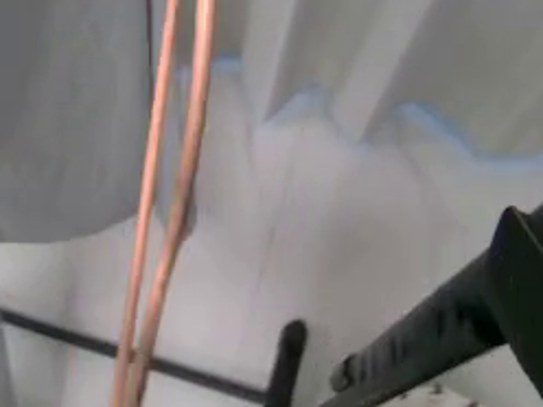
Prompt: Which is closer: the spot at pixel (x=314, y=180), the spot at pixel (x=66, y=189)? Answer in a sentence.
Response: The spot at pixel (x=66, y=189) is closest.

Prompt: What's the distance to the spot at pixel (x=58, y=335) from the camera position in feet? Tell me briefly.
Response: Maybe 3.5 feet.

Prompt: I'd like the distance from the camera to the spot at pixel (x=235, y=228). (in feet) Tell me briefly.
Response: Estimated at 3.9 feet.

